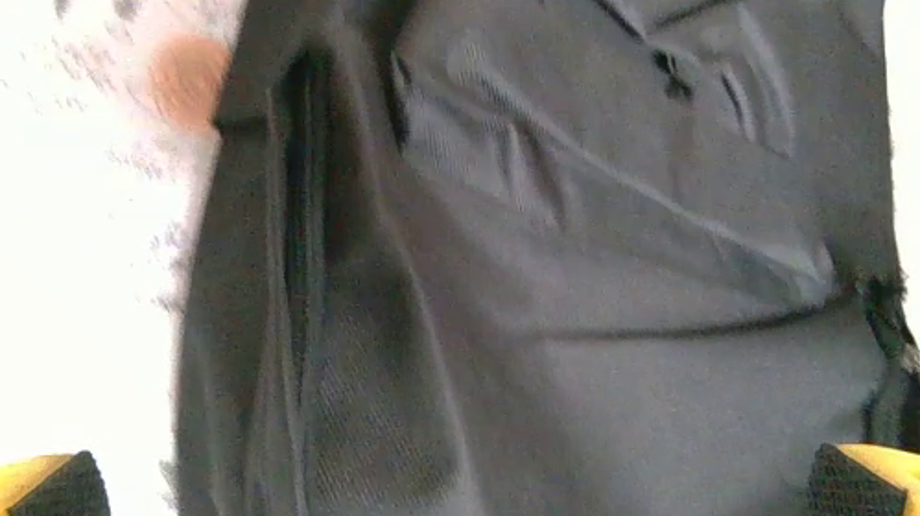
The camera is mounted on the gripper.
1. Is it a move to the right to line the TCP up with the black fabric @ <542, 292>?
yes
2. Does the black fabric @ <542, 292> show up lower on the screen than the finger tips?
no
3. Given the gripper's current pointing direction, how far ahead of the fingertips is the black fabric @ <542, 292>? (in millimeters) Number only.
136
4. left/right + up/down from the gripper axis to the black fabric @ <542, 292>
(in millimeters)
31 to the right / 54 down
